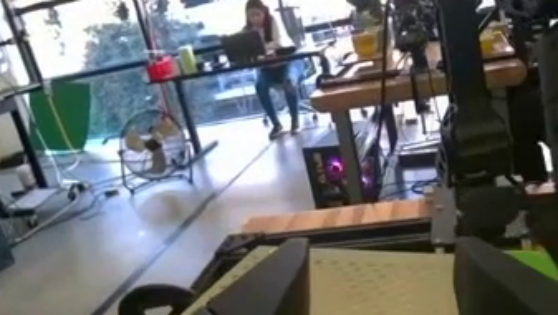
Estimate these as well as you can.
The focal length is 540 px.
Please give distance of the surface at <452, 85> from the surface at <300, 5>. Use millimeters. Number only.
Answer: 3856
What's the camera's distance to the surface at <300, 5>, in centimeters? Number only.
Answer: 429.8
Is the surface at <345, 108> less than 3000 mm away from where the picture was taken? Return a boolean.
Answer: true
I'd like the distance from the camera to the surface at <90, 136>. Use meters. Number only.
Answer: 4.903
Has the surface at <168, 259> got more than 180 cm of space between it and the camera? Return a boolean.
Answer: true
